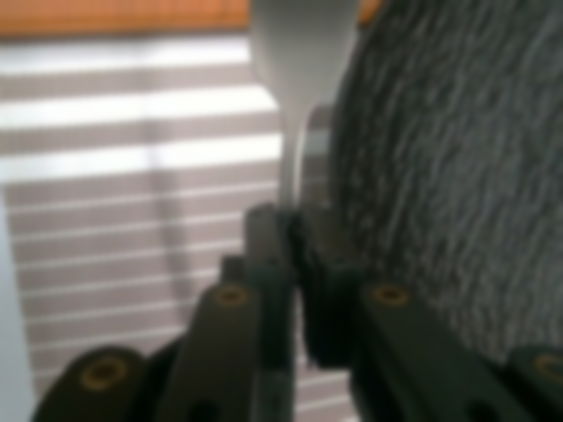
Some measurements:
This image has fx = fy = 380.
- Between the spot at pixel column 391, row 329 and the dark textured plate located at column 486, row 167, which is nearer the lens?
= spot at pixel column 391, row 329
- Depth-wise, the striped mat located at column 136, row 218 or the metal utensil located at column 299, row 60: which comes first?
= metal utensil
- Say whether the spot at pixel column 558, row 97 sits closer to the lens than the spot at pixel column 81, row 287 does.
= No
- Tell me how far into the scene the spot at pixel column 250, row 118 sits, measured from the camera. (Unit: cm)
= 17.7
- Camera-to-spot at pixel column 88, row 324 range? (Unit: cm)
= 17.2
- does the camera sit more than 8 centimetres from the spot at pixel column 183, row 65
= Yes
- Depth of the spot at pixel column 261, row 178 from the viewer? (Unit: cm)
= 18.2
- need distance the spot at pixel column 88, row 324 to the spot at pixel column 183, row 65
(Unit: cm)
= 12.7
